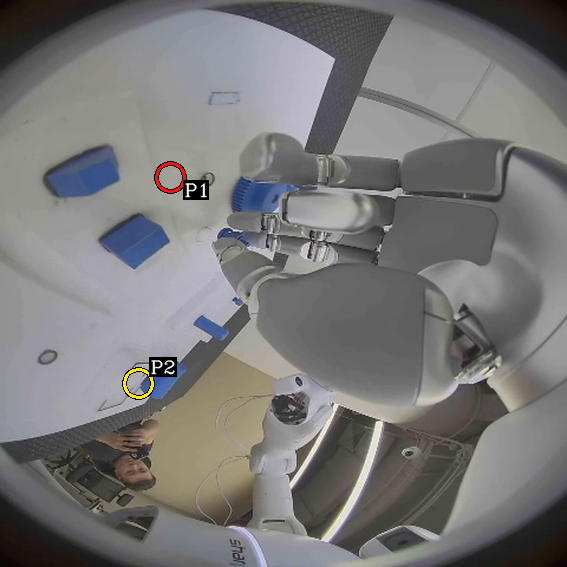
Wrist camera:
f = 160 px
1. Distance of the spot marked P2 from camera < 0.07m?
no
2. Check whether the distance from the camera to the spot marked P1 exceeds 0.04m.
yes
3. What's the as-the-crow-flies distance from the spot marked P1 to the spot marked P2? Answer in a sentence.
Measured point to point, the spot marked P1 and the spot marked P2 are 0.233m apart.
